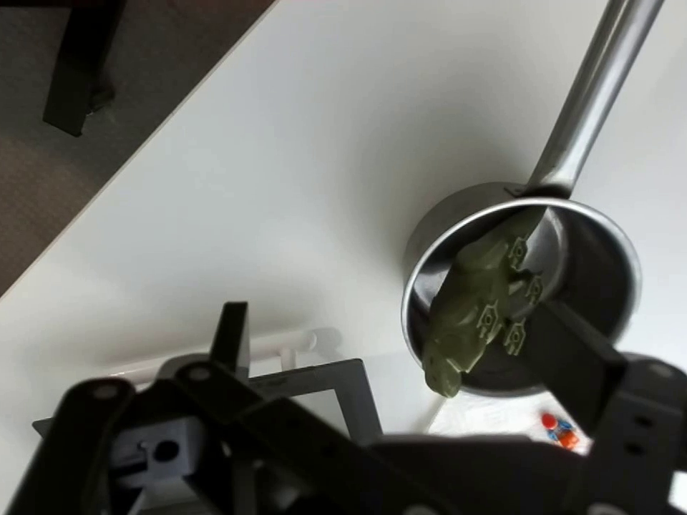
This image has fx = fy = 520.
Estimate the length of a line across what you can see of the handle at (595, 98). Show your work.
Physical size ≈ 2.2 cm
Endpoints: (572, 87), (611, 106)
Size in pixels = √((611 - 572)² + (106 - 87)²) = 43 px
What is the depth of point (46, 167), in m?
1.24
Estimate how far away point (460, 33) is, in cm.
35.3
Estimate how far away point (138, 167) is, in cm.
40.2
